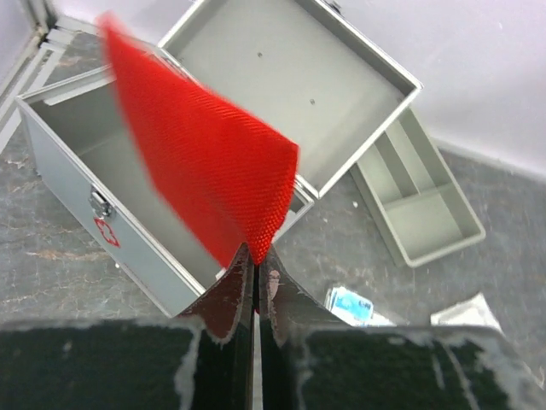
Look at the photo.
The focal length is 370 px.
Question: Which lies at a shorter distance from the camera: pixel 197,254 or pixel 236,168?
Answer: pixel 236,168

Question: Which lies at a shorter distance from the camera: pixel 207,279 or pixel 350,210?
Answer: pixel 207,279

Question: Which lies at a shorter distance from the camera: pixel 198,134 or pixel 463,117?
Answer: pixel 198,134

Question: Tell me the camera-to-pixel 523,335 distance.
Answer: 51.5 cm

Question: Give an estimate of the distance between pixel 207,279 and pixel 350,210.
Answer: 22.3 cm

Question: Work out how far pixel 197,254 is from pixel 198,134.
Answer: 33.8 cm

